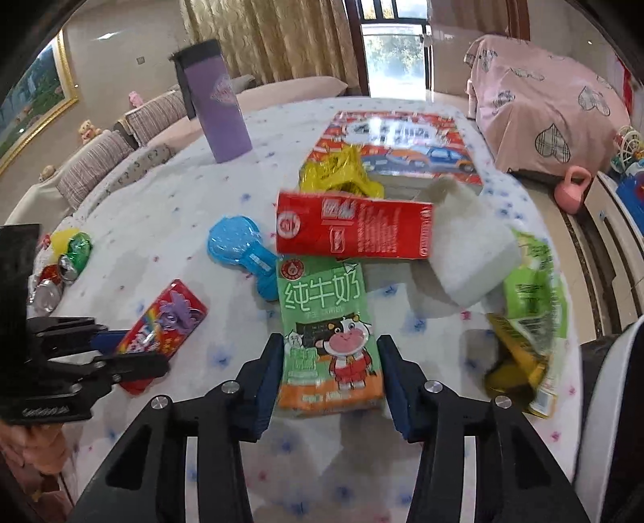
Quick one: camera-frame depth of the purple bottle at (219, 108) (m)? 0.254 m, roughly.
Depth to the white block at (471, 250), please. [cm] About 11.6 cm.
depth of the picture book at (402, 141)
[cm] Estimated at 21.8 cm.
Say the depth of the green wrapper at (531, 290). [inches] Close to 4.3 in.
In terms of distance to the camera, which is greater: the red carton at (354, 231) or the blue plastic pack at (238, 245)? The blue plastic pack, I'd say.
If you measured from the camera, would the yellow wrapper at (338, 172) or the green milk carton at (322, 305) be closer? The green milk carton.
